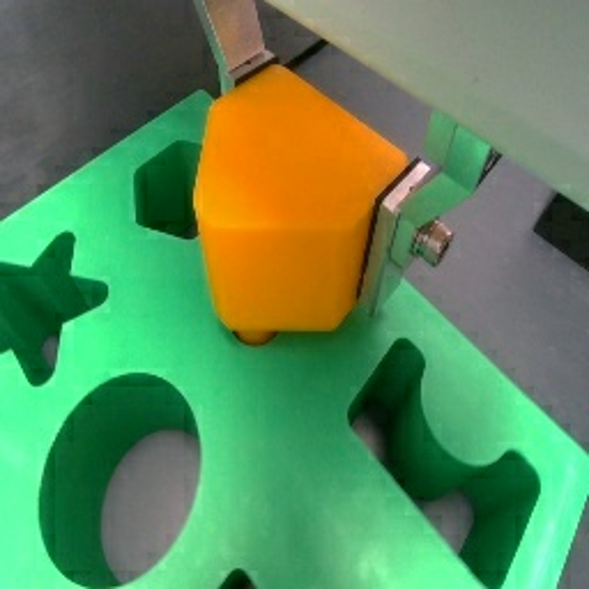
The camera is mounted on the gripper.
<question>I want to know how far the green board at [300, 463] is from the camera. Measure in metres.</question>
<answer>~0.124 metres</answer>
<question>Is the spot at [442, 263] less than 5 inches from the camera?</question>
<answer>no</answer>
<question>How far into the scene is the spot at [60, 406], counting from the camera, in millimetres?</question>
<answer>~129 millimetres</answer>
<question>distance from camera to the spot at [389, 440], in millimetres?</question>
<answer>~169 millimetres</answer>
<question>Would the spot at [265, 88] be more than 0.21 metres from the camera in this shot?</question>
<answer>no</answer>
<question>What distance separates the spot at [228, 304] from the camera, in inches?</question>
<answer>~4.5 inches</answer>
